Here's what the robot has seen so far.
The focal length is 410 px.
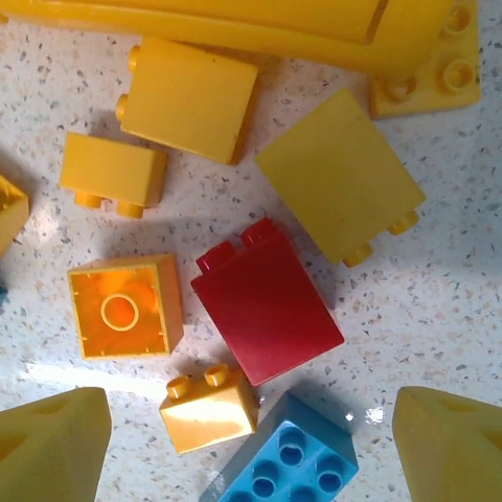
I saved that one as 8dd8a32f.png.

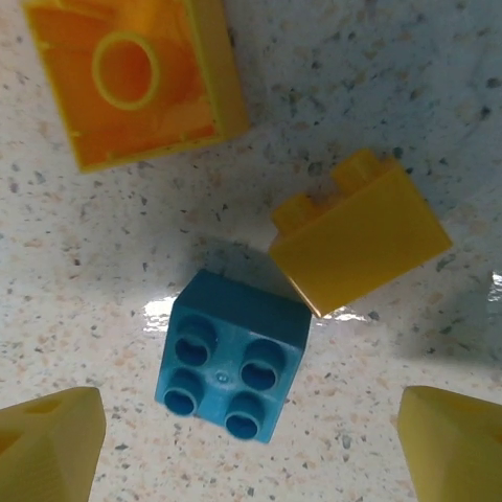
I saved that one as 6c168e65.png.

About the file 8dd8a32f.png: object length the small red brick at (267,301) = 0.047 m
